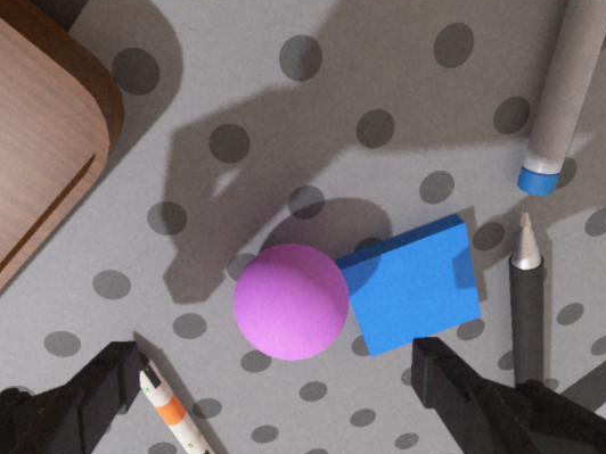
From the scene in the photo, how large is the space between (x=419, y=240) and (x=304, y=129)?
6.4 cm

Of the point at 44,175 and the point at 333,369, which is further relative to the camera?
the point at 333,369

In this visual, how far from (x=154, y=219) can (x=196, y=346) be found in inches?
2.56

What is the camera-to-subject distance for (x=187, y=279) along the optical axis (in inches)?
7.43

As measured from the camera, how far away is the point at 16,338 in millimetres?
188

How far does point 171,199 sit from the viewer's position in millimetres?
171

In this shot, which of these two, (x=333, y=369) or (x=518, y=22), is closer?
(x=518, y=22)

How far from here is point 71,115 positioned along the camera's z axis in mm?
149

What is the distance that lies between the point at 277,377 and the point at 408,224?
9.6 centimetres

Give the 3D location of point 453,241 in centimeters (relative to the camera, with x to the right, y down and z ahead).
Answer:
(6.1, 0.6, 19.3)

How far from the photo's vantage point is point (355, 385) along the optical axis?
23.6 centimetres

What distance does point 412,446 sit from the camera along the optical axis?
0.27 metres

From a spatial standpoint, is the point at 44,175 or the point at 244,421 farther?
the point at 244,421

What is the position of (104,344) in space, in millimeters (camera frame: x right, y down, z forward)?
(-84, 50, 197)

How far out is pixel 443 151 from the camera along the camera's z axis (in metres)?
0.18

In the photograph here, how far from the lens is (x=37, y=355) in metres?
0.19

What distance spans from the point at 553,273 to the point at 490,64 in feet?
0.35
